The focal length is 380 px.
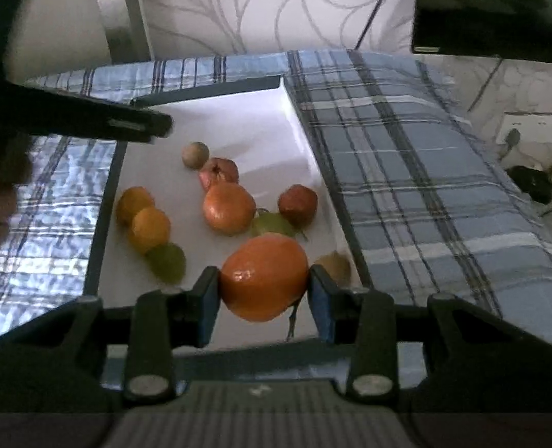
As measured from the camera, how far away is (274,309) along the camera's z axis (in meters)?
0.134

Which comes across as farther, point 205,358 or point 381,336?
point 205,358

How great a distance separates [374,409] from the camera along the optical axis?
0.055 m

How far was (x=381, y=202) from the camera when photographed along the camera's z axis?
320mm

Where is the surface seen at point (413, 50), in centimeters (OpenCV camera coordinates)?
(22.9, -27.9, 55.4)

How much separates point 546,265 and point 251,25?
0.574 meters

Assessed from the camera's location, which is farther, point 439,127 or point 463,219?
point 439,127

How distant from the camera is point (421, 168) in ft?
1.137

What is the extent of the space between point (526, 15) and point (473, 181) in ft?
1.412

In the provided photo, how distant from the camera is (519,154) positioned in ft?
2.678

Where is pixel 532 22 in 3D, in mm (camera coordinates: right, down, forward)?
(463, -340, 498)

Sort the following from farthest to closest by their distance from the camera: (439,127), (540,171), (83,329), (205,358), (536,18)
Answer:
(540,171)
(536,18)
(439,127)
(205,358)
(83,329)

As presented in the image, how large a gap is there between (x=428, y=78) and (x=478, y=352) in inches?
20.52

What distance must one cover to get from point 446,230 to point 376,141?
0.128 m

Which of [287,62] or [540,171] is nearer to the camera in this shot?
[287,62]

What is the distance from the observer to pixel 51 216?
0.327m

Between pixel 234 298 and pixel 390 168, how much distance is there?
26.0cm

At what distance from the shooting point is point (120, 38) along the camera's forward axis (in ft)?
1.772

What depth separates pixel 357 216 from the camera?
0.310 metres

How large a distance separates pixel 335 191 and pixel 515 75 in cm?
66.3

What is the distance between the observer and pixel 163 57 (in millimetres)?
635

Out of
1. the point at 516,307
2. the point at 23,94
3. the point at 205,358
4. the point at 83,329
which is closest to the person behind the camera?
the point at 83,329

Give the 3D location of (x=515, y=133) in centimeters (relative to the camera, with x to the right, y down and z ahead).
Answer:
(57.4, -19.9, 76.7)
